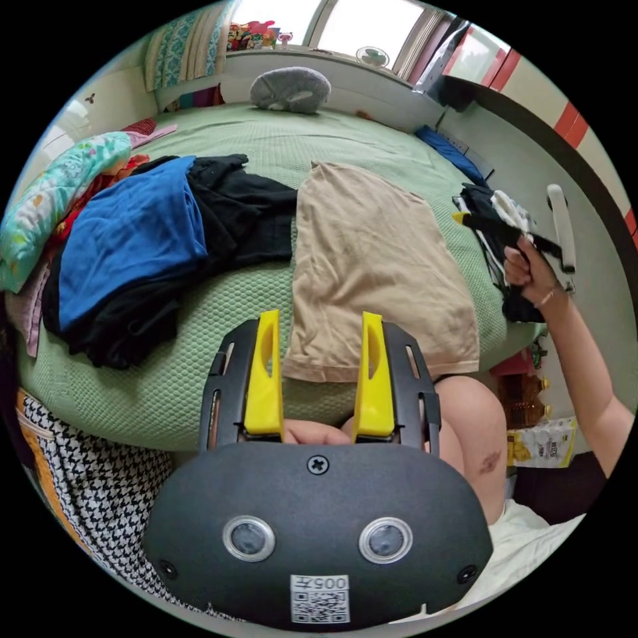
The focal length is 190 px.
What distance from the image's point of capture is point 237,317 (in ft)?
0.591

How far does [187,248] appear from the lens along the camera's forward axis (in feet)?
0.482

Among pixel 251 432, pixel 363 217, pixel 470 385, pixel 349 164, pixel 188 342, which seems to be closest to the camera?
pixel 251 432

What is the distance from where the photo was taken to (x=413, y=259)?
253mm

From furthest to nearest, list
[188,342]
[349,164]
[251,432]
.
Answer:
1. [349,164]
2. [188,342]
3. [251,432]

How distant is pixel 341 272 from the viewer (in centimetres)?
21.2

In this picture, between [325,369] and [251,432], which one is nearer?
[251,432]

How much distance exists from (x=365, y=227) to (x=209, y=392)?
0.883 ft

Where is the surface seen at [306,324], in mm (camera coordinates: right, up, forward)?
(-16, -1, 192)

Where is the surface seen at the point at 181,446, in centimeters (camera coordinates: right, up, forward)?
(-16.6, -14.5, 15.2)

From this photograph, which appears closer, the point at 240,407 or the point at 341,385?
the point at 240,407

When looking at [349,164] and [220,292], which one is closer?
[220,292]

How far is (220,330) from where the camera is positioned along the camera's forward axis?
0.565 feet

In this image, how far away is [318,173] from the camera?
0.834 ft

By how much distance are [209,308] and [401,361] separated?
0.183 meters

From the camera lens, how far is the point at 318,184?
24.2 centimetres

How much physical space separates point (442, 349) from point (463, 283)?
0.138 meters

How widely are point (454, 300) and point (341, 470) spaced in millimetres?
288

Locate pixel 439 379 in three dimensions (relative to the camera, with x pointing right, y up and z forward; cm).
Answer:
(16.9, -8.0, 22.9)

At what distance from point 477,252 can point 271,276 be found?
1.475 ft

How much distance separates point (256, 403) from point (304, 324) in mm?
128

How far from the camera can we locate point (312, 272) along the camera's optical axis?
206 mm

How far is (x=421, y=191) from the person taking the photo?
360 mm
